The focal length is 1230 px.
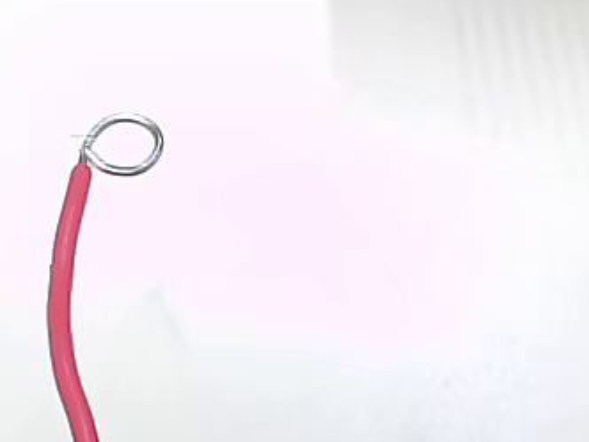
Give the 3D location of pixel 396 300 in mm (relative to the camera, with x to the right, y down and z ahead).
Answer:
(22, 17, 259)

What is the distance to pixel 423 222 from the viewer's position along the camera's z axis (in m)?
0.268

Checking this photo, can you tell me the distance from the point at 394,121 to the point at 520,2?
5.1cm

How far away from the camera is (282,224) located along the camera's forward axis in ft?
0.875

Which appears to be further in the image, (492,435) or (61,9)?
(61,9)

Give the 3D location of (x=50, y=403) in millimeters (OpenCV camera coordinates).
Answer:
(-50, 37, 245)

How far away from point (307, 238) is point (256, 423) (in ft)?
0.142

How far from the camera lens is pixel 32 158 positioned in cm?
27.3

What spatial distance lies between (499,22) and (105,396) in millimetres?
133

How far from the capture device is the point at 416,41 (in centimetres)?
29.1

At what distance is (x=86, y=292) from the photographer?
25.8 cm

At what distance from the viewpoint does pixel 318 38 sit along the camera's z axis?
0.291m

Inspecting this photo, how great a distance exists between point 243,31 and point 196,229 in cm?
5.5

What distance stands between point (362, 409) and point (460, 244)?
0.044 meters

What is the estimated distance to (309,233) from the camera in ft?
0.872

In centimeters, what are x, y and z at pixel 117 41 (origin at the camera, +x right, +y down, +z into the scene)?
(-4.2, -4.3, 28.9)

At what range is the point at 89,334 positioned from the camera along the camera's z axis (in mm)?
253

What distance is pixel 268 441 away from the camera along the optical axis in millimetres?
243

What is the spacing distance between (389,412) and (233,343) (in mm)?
35
